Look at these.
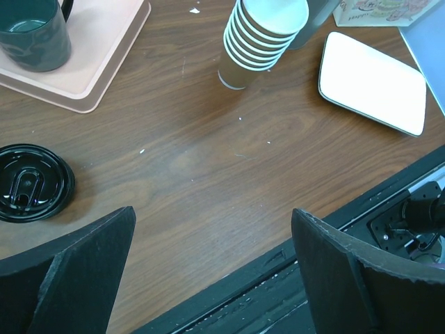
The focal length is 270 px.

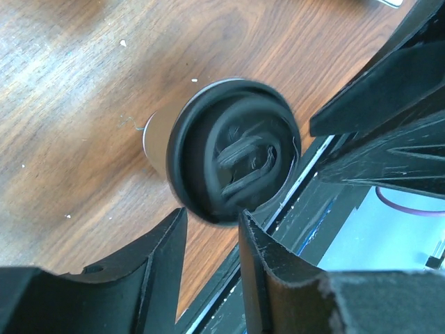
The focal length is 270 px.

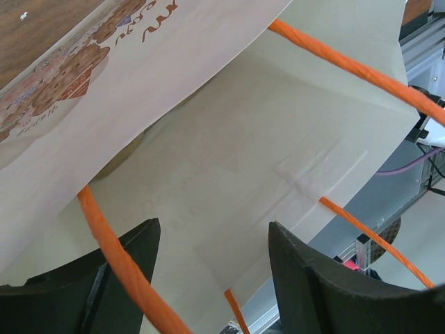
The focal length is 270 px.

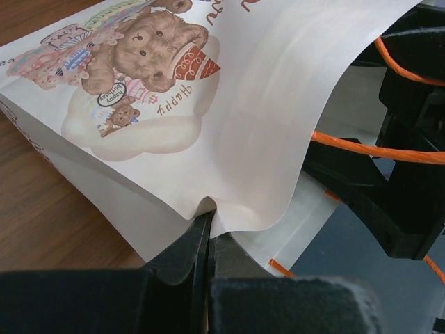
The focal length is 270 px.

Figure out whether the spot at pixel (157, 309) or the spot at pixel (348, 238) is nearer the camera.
the spot at pixel (157, 309)

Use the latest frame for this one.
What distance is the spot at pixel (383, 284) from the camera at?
approximately 20.5 in

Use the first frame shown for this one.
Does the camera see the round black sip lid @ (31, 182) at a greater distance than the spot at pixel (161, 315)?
no

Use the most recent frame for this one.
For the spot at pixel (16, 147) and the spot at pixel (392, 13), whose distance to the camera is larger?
the spot at pixel (16, 147)

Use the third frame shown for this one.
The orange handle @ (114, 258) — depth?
approximately 3.3 in

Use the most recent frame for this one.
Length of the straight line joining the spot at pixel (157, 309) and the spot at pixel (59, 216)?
approximately 12.1 in

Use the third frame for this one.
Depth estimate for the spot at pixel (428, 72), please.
approximately 18.8 in

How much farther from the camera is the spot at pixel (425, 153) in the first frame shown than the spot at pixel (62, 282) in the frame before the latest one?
20.4 in

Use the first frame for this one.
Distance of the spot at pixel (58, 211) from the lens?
approximately 13.3 in

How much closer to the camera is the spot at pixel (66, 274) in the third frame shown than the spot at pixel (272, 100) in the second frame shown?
3.7 in

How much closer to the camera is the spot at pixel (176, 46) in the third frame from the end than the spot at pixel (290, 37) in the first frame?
4.2 in

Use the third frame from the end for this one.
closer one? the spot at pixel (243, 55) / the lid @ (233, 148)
the lid @ (233, 148)

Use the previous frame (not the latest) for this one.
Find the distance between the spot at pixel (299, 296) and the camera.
approximately 3.5 in

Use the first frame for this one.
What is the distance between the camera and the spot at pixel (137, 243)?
approximately 15.3 in

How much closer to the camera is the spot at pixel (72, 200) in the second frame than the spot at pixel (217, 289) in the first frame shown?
8.0 in

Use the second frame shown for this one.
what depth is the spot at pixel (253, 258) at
approximately 3.3 in

